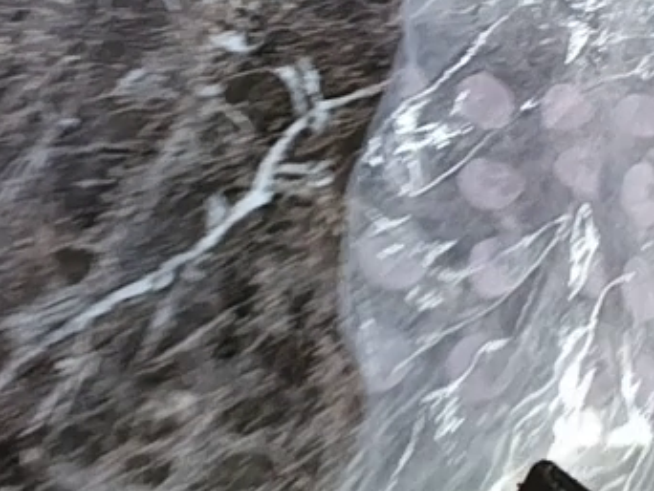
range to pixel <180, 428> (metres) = 0.235
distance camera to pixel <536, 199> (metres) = 0.268
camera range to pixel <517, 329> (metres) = 0.255
